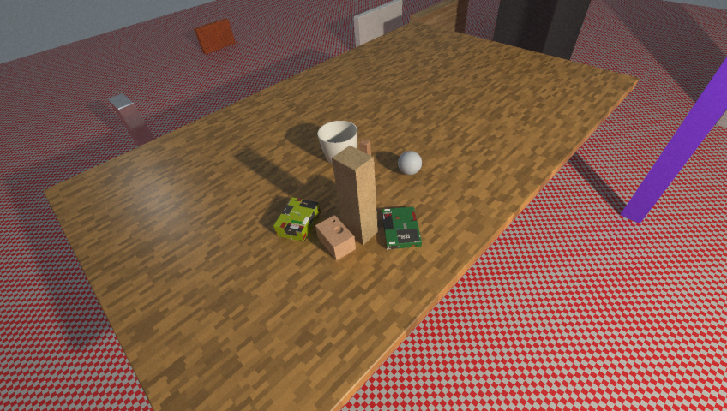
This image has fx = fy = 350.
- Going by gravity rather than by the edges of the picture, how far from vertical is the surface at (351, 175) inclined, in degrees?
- 0°
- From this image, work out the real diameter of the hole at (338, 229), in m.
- 0.018 meters
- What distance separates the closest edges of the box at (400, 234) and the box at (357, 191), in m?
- 0.014 meters
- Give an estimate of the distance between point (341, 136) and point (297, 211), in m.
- 0.278 meters
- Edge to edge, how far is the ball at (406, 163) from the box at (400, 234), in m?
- 0.104 meters
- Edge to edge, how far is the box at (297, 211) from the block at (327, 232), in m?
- 0.024 meters
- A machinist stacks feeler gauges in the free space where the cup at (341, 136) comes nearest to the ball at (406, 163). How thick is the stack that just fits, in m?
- 0.112 meters
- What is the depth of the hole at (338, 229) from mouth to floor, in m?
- 0.005 meters
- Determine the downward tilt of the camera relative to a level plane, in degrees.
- 45°
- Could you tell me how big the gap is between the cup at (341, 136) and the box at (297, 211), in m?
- 0.153 meters
